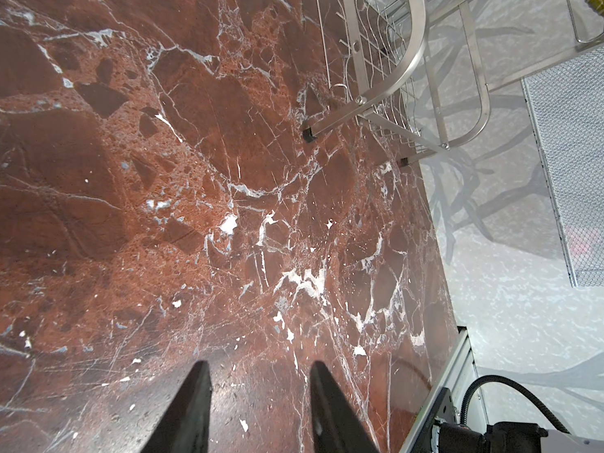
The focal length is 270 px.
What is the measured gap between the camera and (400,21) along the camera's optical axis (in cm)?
68.3

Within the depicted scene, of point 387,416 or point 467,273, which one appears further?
point 467,273

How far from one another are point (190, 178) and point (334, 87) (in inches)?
11.92

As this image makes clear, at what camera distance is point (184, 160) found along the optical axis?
21.9cm

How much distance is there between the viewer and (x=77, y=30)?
0.169 metres

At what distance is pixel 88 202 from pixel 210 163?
0.337ft

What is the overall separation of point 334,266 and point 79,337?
0.896 feet

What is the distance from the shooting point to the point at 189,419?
2.62 inches

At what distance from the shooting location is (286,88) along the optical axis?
34.0 cm

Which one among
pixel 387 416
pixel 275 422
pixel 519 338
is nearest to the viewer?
pixel 275 422

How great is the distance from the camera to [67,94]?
16.0 cm

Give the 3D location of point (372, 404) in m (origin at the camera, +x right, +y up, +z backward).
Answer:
(0.088, -0.216, -0.378)

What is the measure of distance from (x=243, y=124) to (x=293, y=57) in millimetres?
147

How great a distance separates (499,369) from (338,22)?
2.552ft

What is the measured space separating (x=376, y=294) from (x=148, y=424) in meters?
0.332

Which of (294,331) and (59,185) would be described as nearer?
(59,185)

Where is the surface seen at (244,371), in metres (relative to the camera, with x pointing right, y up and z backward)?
(-0.051, -0.117, -0.235)

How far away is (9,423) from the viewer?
12.3 cm

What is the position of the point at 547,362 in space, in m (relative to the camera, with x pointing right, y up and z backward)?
(0.503, -0.264, -0.655)

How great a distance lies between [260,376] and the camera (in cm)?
24.8

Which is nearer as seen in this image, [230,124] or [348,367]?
[230,124]

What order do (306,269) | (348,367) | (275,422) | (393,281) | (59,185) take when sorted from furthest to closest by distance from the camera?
(393,281) → (348,367) → (306,269) → (275,422) → (59,185)

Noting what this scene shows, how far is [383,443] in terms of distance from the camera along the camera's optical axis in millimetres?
382
